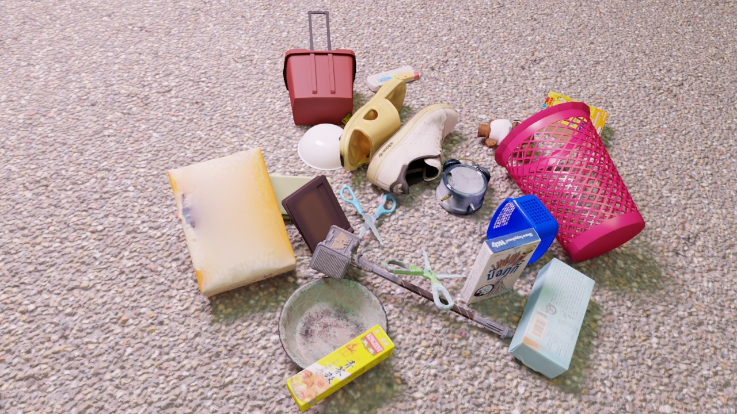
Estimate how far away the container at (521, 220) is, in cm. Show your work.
Opposite edges: (496, 209), (552, 243)
Real size across the line of sight ≈ 10.6 cm
Apparent size = √((552 − 496)² + (243 − 209)²) = 66 px
Focal length ≈ 530 px
Depth = focal length × real size ÷ apparent size = 530 × 10.6 ÷ 66 = 85.1 cm
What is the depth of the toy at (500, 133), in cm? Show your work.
Opposite edges: (478, 123), (520, 123)
Real size across the line of sight ≈ 8.3 cm
Apparent size = 520 − 478 = 42 px
Depth = focal length × real size ÷ apparent size = 530 × 8.3 ÷ 42 = 104.7 cm
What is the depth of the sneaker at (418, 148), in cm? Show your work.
Opposite edges: (377, 186), (458, 112)
Real size across the line of sight ≈ 20.2 cm
Apparent size = √((458 − 377)² + (186 − 112)²) = 110 px
Depth = focal length × real size ÷ apparent size = 530 × 20.2 ÷ 110 = 97.3 cm
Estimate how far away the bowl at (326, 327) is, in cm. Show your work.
Opposite edges: (280, 341), (378, 299)
Real size across the line of sight ≈ 15.6 cm
Apparent size = √((378 − 280)² + (341 − 299)²) = 107 px
Depth = focal length × real size ÷ apparent size = 530 × 15.6 ÷ 107 = 77.3 cm
